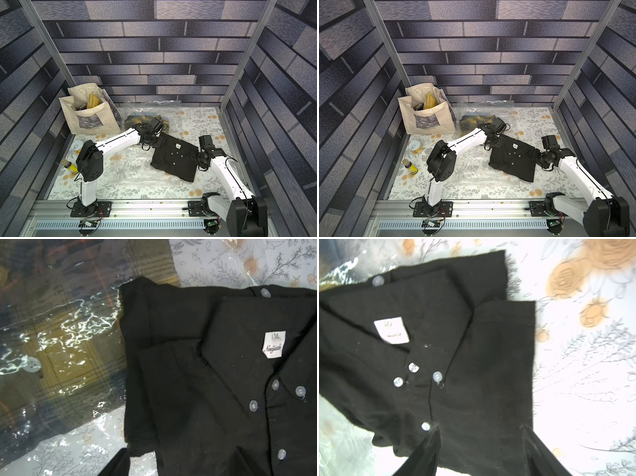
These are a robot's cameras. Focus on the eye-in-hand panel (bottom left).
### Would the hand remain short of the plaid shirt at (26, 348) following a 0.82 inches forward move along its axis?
yep

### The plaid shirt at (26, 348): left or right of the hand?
left

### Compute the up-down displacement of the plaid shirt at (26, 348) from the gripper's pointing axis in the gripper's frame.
1.8 inches up

